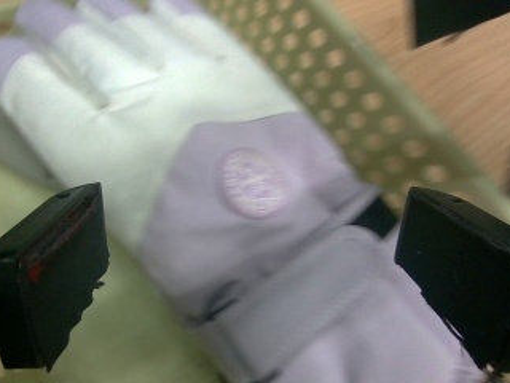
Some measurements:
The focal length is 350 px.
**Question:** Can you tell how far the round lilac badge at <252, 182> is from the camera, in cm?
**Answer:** Estimated at 12.8 cm.

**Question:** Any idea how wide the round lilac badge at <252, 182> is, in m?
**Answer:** Close to 0.027 m.

